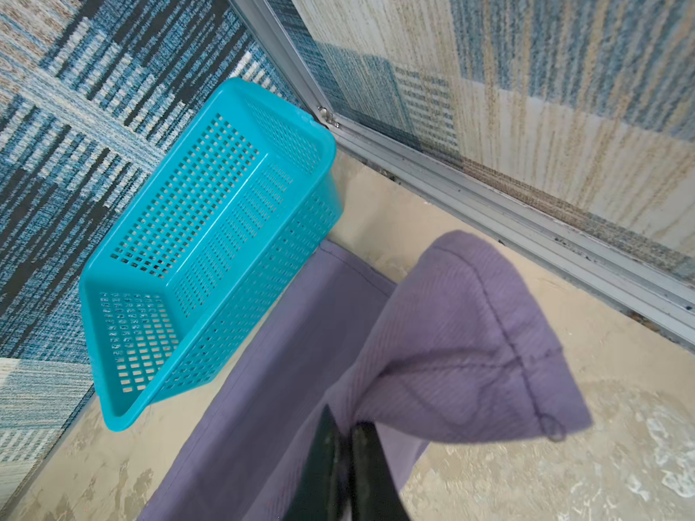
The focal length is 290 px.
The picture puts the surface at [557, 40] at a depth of 16.8 centimetres.
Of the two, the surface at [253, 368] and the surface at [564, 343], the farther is the surface at [253, 368].
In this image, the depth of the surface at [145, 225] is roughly 43.3 centimetres.
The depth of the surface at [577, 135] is 21.2 centimetres.
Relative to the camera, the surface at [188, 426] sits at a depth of 38.0 centimetres.
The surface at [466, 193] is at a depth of 35.8 centimetres.
